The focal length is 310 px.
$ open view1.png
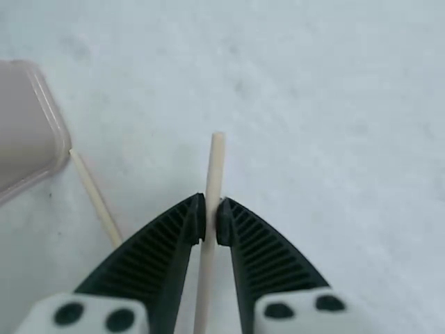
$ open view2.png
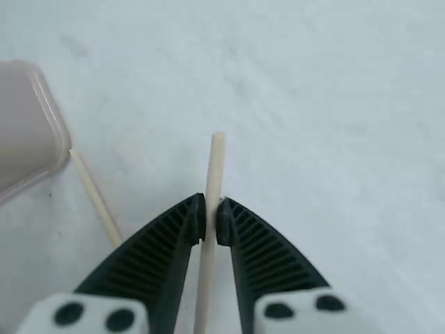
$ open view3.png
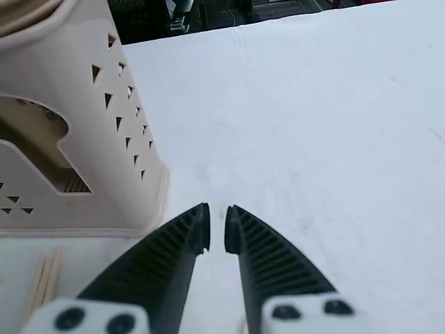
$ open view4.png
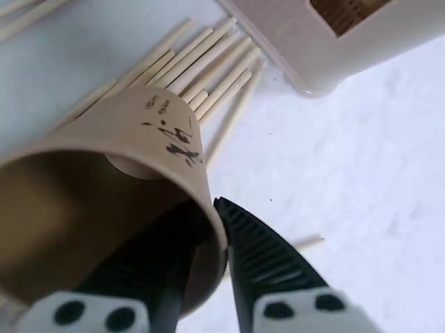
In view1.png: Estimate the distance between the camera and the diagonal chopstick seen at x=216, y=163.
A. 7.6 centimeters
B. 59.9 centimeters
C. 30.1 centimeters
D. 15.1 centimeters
D.
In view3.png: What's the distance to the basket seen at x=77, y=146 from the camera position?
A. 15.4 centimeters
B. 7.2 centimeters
A.
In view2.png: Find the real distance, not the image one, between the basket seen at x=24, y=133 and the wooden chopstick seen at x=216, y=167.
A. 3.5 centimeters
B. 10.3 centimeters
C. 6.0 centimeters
B.
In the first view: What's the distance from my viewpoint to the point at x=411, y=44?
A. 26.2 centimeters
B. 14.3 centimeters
B.
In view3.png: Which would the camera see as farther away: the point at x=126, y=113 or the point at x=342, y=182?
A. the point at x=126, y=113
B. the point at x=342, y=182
B.
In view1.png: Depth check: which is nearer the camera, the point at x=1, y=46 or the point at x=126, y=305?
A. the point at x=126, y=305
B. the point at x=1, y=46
A.
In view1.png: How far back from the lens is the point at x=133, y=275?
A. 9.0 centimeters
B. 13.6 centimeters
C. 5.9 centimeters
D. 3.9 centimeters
A.
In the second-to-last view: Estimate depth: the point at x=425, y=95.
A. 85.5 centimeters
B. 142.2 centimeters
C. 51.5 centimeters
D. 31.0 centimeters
D.
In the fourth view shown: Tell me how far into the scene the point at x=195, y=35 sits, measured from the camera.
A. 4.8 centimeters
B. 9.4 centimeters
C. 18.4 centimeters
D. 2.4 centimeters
C.
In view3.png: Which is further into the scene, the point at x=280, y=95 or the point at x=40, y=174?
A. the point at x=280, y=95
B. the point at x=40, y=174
A.
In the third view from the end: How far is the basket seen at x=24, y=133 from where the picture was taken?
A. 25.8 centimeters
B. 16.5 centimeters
B.
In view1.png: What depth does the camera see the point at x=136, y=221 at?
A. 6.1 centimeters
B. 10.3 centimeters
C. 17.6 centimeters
C.
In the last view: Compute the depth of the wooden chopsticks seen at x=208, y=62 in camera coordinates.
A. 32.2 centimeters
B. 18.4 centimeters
B.
